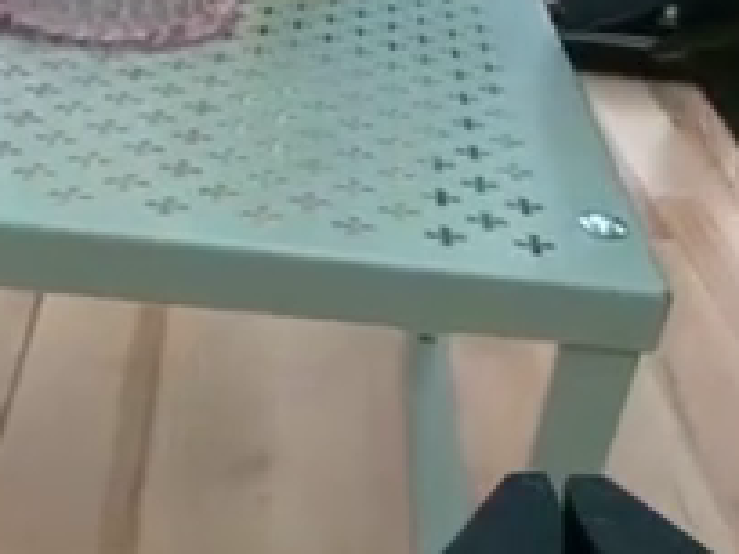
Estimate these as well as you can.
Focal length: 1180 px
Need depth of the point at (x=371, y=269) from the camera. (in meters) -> 0.199m
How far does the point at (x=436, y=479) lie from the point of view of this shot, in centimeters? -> 36.5cm
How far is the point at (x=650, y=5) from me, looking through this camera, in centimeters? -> 28.7cm
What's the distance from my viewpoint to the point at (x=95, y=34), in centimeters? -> 27.5cm
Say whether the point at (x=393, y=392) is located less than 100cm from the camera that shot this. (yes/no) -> yes
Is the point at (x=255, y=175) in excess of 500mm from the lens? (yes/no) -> no
